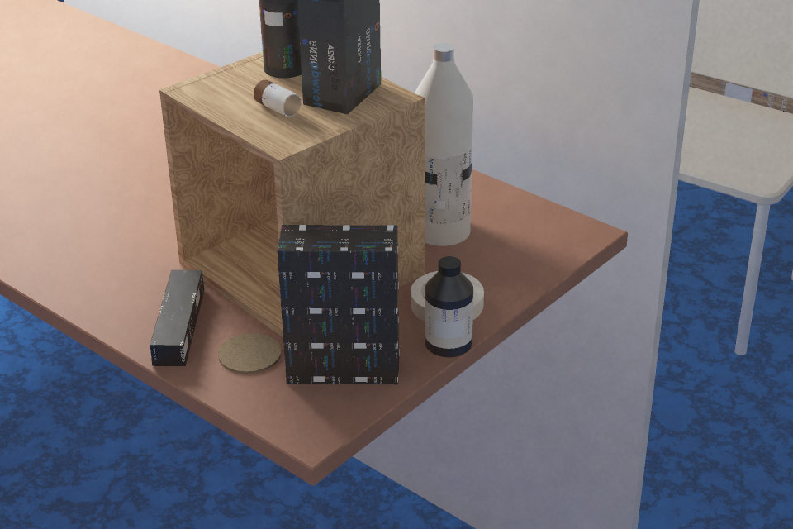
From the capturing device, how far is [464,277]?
1.874m

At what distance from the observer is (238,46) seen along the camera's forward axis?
277.4 cm

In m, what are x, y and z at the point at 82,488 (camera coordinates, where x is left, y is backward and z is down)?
(0.689, -3.064, 0.490)

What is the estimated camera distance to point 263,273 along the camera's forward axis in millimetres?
2060

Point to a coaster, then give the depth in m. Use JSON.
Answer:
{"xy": [249, 353], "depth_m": 1.913}

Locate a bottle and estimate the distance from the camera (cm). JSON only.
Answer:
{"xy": [448, 310], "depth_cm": 186.3}

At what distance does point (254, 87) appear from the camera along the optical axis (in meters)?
1.947

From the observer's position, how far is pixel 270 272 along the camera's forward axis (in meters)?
2.061

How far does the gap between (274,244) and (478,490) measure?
3.198ft

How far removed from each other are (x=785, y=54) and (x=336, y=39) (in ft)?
6.275

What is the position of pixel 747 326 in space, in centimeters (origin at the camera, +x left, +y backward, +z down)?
(-85.0, -338.5, 15.1)

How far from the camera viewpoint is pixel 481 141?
244.1 cm

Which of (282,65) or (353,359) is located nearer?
(353,359)

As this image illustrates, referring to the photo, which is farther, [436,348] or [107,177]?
[107,177]

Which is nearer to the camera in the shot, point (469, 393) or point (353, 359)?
point (353, 359)

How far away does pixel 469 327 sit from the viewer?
1.898 m

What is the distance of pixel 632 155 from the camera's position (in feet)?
7.317

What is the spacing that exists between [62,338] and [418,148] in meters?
1.831

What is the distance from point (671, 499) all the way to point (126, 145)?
4.633 feet
